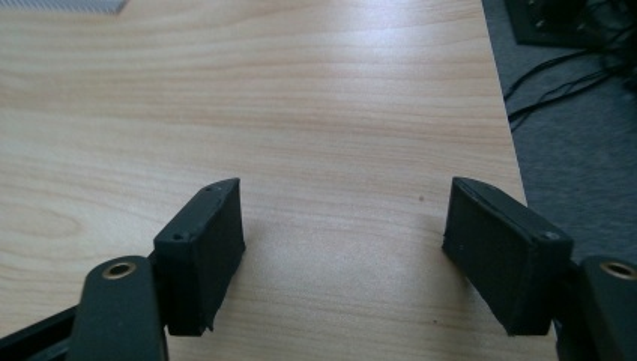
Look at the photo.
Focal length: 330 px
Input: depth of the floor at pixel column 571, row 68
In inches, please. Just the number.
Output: 45.3
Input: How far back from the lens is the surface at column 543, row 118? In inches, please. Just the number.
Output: 41.1
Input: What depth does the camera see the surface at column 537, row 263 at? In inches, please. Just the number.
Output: 2.4
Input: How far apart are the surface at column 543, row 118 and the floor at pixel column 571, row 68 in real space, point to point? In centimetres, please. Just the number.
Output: 28.6
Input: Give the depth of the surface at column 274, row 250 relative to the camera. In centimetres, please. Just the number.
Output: 10.6
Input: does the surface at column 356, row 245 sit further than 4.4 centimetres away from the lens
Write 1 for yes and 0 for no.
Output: 1
